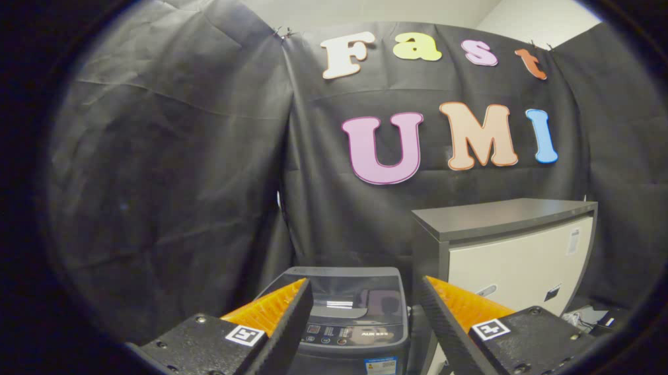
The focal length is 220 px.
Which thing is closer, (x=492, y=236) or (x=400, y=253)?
(x=492, y=236)

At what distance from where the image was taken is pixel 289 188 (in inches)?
30.20

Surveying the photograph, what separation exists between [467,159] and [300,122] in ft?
2.050

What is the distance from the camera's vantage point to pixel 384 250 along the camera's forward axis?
728 millimetres

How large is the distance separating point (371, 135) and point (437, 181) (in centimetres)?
29.2

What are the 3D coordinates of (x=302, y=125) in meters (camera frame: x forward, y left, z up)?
(0.775, 0.124, 0.265)

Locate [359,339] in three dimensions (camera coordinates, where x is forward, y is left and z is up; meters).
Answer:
(0.280, -0.030, -0.297)

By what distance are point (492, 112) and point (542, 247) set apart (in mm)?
684

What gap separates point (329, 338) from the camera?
0.296 metres

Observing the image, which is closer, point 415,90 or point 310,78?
point 415,90

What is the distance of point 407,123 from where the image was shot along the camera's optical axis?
0.690m

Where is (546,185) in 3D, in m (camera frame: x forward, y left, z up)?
(0.572, -0.864, 0.016)

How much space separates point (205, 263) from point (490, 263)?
573 mm

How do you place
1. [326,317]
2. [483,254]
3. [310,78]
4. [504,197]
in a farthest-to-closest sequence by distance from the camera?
1. [310,78]
2. [504,197]
3. [326,317]
4. [483,254]

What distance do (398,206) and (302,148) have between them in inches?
16.45

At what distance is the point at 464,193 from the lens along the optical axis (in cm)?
65.1

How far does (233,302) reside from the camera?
0.462m

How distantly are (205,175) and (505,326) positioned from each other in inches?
23.26

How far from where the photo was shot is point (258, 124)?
26.20 inches

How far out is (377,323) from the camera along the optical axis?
1.047ft

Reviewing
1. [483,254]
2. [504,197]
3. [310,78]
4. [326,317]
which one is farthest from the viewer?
[310,78]

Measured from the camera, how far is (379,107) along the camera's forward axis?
2.372 feet

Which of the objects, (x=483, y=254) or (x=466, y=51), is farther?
(x=466, y=51)
